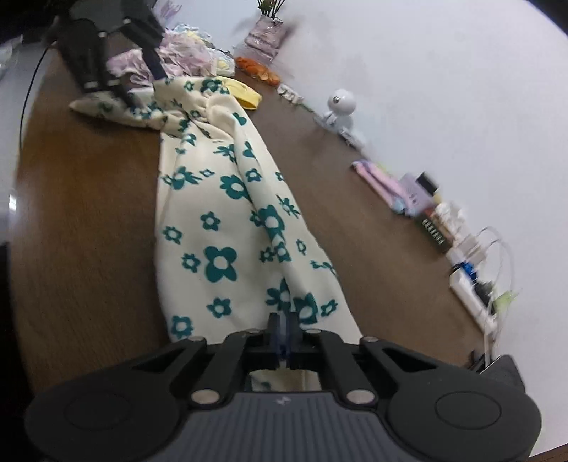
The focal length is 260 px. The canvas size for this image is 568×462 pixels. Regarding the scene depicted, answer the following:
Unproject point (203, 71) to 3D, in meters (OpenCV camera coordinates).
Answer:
(-0.178, -0.390, 0.441)

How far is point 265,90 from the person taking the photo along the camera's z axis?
672 mm

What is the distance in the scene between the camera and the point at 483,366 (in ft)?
0.989

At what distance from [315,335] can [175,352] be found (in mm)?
53

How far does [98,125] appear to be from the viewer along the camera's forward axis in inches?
9.53

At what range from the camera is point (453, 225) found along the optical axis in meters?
0.533

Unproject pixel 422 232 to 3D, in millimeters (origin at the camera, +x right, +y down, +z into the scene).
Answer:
(308, -52, 546)

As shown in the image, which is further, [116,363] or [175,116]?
[175,116]

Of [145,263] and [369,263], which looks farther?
[369,263]

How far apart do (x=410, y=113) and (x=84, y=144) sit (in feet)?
2.442

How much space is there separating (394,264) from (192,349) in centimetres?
35.7

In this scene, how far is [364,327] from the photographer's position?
0.855ft

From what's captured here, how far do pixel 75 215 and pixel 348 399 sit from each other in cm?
23.4

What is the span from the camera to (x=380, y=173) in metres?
0.550

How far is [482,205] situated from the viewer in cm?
52.8

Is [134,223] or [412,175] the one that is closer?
[134,223]

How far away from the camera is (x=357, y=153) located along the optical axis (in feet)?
2.199

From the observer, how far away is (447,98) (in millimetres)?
514

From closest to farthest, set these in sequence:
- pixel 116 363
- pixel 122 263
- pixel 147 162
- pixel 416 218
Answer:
pixel 116 363 < pixel 122 263 < pixel 147 162 < pixel 416 218

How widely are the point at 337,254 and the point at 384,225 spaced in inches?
7.09

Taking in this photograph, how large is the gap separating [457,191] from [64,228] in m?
0.762

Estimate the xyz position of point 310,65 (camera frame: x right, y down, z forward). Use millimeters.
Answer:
(81, -672, 759)

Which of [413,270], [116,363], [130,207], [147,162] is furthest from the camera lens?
[413,270]
